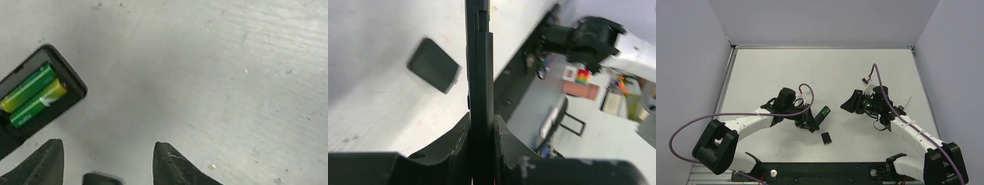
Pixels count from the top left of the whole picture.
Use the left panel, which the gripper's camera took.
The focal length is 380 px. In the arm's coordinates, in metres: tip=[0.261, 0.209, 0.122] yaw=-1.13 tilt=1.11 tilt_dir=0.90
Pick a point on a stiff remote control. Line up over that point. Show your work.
Stiff remote control: pixel (15, 108)
Going straight down, the gripper lands at: (235, 142)
Error right in the picture ~ -0.085 m
Error up in the picture ~ 0.019 m
Picture right, in the arm's axes = (cos(yaw), sin(yaw)) = (cos(-1.13), sin(-1.13)) = (0.427, -0.904)
Picture up, in the arm's axes = (-sin(yaw), cos(yaw)) = (0.904, 0.427)
Move = error right * picture right + error up * picture up = -0.085 * (0.427, -0.904) + 0.019 * (0.904, 0.427) = (-0.019, 0.085) m
Goal = tip + move = (0.261, 0.209) + (-0.019, 0.085) = (0.242, 0.294) m
Distance to move = sqrt((-0.019)**2 + 0.085**2) = 0.087 m
Lined up before moving (within 0.02 m)? 0.087 >= 0.02, so no
